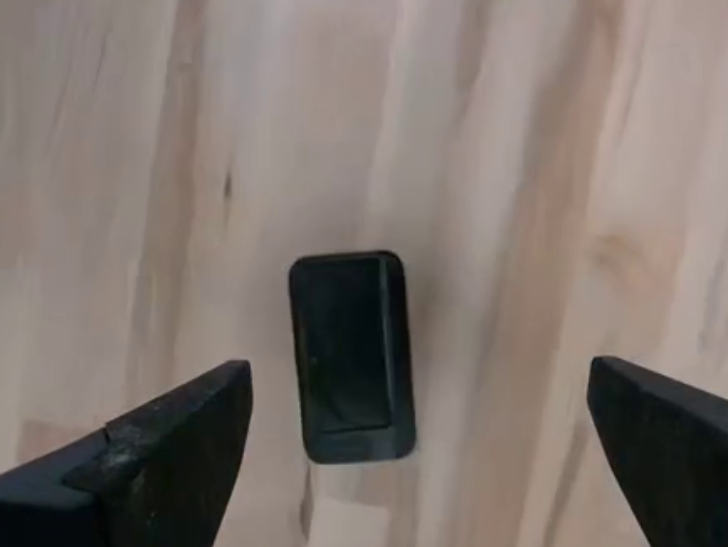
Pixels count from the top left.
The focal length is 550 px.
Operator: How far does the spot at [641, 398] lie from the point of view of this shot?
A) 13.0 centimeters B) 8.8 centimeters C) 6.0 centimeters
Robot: B)
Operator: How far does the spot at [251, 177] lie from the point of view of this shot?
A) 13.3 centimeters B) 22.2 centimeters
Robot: B)
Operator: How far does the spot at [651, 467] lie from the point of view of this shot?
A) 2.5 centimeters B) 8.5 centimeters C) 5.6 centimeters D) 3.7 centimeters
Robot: B)
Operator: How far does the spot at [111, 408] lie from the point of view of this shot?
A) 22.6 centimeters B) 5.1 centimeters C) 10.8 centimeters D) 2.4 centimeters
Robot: A)
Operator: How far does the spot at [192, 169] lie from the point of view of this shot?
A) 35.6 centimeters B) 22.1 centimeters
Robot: B)
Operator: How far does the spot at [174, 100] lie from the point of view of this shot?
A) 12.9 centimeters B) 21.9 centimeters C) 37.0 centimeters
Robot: B)
